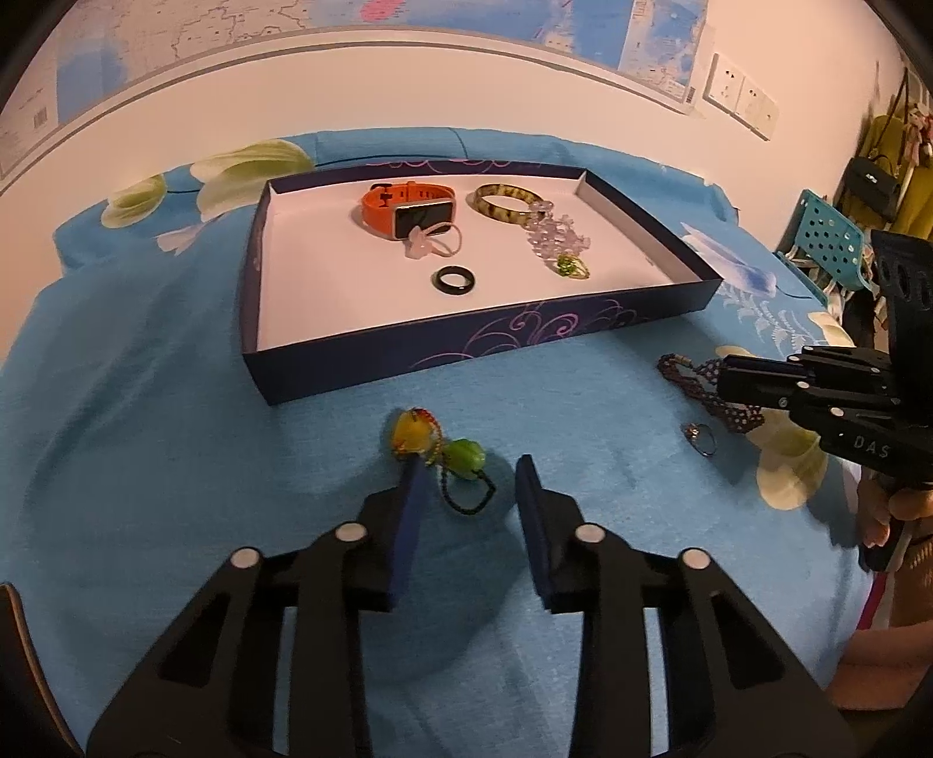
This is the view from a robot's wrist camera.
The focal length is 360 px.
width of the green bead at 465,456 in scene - 1.5 cm
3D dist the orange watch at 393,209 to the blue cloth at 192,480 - 18.0 cm
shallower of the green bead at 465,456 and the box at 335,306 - The green bead
